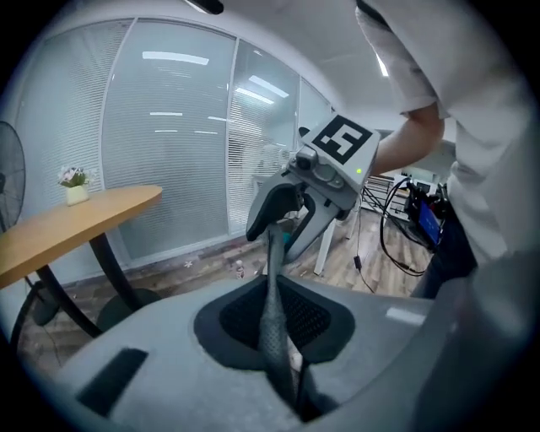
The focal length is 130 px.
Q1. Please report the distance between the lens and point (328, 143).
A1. 5.4in

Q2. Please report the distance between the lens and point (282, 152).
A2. 64.5in

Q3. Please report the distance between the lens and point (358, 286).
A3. 33.9in

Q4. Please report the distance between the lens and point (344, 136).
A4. 5.0in

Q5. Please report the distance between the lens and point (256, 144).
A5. 52.7in

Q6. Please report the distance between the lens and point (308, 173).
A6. 6.3in

